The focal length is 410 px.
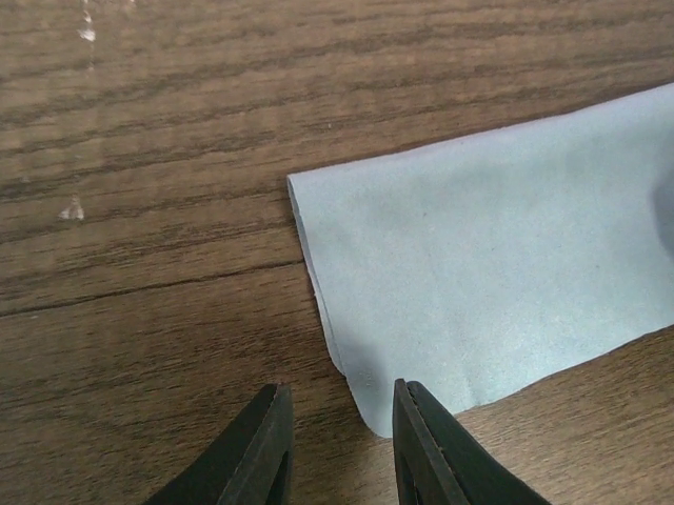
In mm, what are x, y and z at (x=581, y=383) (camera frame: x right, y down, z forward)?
(69, 36, 117)

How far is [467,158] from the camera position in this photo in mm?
110

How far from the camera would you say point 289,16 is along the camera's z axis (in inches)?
4.60

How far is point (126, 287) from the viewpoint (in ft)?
0.328

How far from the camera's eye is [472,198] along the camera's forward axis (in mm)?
112

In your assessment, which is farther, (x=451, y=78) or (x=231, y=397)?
(x=451, y=78)

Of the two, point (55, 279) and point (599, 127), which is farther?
point (599, 127)

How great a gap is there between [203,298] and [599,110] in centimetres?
12.5

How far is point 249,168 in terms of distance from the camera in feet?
0.357

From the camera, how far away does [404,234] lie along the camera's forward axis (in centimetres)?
11.1

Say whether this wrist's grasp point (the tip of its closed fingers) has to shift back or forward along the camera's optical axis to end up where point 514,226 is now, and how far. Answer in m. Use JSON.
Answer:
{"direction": "forward", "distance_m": 0.021}

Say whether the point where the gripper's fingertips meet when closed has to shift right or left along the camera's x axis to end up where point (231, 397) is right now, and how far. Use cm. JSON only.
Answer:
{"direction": "left", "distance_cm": 2.8}

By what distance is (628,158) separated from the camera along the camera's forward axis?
0.123 m

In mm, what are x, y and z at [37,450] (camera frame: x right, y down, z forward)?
(-69, 44, 92)

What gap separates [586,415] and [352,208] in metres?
0.088

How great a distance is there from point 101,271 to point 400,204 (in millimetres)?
77

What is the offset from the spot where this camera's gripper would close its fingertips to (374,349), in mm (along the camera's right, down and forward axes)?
(8, -10, 12)

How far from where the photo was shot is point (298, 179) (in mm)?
107

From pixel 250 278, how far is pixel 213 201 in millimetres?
22

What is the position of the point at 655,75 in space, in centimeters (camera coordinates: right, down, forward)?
(10.5, -6.0, 13.6)

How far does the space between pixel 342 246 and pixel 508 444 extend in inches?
2.75

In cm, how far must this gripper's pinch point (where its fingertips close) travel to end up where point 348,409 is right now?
1.1

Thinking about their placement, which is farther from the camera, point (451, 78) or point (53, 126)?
point (451, 78)

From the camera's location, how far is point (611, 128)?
0.394 feet
